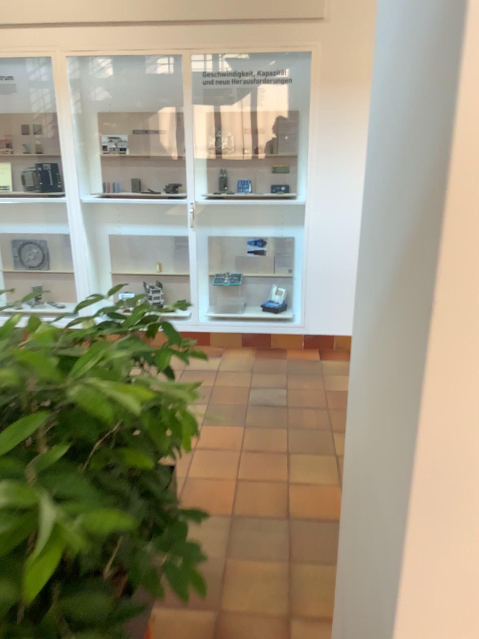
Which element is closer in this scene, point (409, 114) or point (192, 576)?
point (409, 114)

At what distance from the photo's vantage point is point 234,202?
4004 mm

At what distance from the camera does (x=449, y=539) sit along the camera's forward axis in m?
0.67

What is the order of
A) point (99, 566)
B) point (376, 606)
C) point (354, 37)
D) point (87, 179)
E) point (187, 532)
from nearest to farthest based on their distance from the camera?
point (376, 606)
point (99, 566)
point (187, 532)
point (354, 37)
point (87, 179)

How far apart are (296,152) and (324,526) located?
2740 millimetres

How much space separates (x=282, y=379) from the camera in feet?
11.9

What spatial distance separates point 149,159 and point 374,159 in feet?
11.4

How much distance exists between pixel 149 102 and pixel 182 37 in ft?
2.09

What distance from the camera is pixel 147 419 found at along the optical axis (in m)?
1.07

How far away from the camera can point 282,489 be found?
2.46 m

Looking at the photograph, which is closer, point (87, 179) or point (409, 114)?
point (409, 114)

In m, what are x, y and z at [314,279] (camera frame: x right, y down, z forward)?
(0.57, -0.25, 3.98)

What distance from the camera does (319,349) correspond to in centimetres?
412

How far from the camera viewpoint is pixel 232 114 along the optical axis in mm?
4027

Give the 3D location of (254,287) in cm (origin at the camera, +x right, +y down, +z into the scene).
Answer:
(13, -21, 440)

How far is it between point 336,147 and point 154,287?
6.15 ft

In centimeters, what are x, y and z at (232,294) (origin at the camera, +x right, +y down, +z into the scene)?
(-5, -15, 443)

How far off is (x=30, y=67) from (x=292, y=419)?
10.8 feet

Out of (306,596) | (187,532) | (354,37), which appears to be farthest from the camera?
(354,37)

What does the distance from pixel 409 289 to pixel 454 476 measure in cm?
24

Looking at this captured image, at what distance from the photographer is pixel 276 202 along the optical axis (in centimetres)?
400

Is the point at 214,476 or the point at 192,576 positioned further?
the point at 214,476

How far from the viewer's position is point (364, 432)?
1.00 meters
